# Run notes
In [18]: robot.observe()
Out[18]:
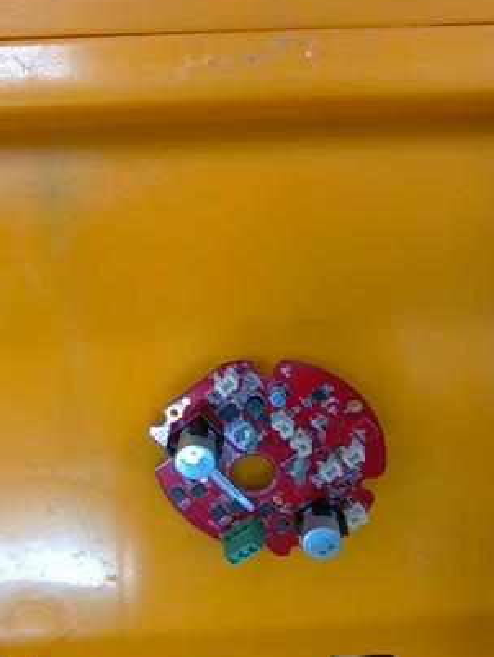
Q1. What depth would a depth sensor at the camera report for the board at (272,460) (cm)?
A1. 25.5 cm

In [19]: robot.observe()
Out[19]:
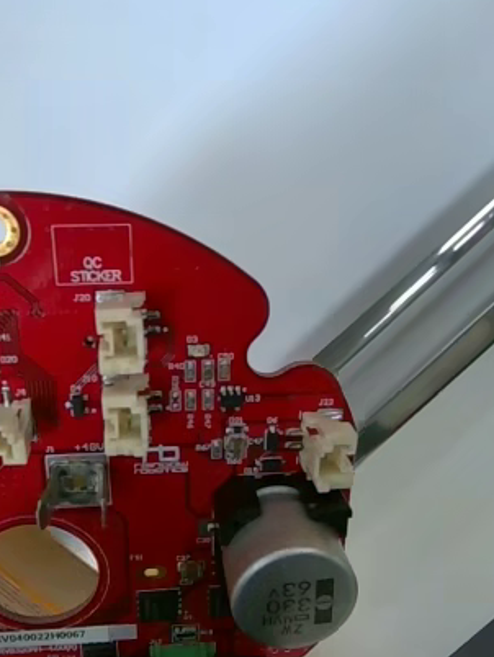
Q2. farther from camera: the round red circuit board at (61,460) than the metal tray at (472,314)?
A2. no

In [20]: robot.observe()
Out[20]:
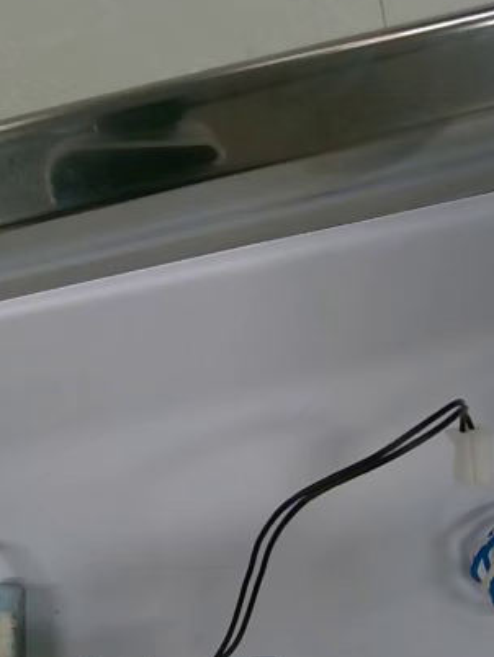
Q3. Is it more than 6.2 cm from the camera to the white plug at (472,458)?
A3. yes

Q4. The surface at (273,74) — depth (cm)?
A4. 7.7 cm

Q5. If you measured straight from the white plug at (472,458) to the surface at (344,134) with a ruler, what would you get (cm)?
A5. 7.0 cm

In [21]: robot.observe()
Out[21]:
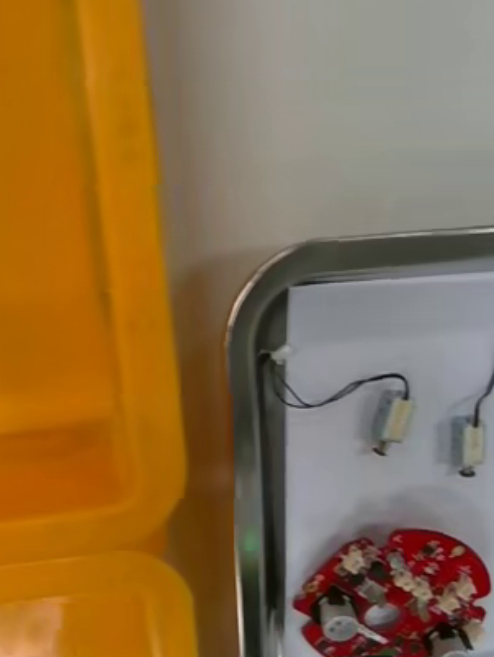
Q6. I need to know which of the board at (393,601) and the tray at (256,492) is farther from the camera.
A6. the board

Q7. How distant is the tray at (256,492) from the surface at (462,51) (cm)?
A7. 18.7 cm

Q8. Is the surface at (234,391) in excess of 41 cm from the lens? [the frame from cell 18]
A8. no

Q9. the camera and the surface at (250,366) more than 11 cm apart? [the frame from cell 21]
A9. yes

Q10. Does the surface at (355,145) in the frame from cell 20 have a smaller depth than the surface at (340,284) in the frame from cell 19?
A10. yes

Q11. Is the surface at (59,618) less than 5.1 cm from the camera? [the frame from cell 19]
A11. no

